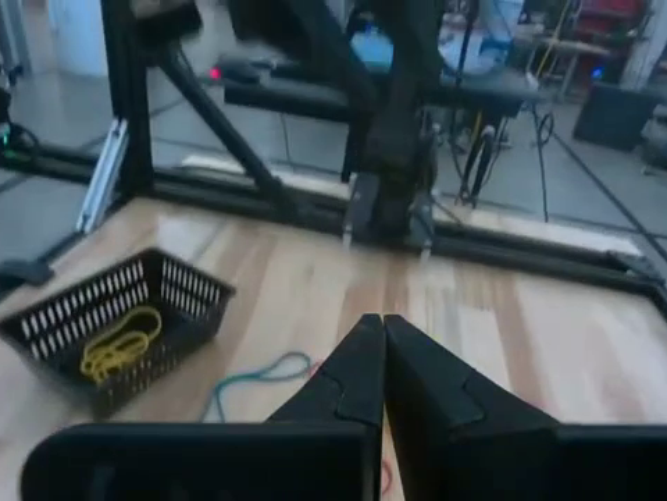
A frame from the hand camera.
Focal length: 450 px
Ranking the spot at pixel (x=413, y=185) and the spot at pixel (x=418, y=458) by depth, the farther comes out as the spot at pixel (x=413, y=185).
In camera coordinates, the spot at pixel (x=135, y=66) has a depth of 0.549 m.
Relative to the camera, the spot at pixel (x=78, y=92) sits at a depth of 3.407 m.
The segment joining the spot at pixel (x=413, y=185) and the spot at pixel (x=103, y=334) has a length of 0.392 m.
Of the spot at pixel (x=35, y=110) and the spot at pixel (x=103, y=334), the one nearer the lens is the spot at pixel (x=103, y=334).
